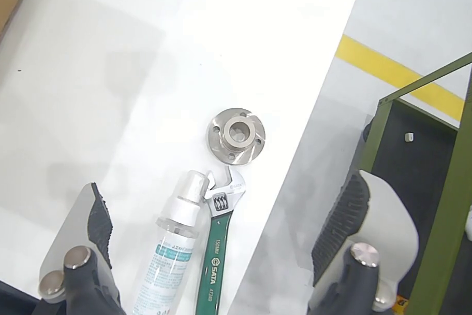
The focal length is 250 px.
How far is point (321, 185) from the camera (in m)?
0.878
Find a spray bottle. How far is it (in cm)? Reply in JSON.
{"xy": [174, 248], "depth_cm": 20.5}
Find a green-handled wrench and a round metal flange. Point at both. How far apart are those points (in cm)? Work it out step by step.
Green-handled wrench: pixel (215, 254), depth ≈ 23.4 cm
Round metal flange: pixel (237, 133), depth ≈ 24.6 cm
Difference in the image plane ≈ 11.7 cm
Depth difference = 24.6 - 23.4 = 1.2 cm
Total distance = √(difference in the image plane² + depth difference²) = √(11.7² + 1.2²) = 11.8 cm
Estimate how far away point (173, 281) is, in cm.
20.8
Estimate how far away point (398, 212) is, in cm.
8.4
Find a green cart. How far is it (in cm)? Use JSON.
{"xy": [454, 218], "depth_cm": 43.2}
